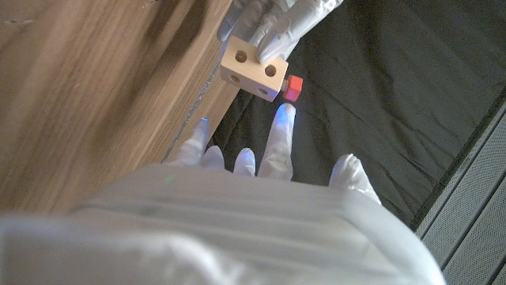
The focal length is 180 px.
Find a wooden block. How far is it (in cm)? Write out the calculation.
Pixel: (257, 77)
Opposite edges: (223, 55), (281, 82)
Span in pixels = sqrt((281 - 223)**2 + (82 - 55)**2) = 64 px
Physical span ~ 5.9 cm
Depth = focal length * physical span / span in pixels = 180 * 5.9 / 64 = 16.6 cm
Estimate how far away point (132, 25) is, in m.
0.169
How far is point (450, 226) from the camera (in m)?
1.139
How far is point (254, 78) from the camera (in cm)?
16.6
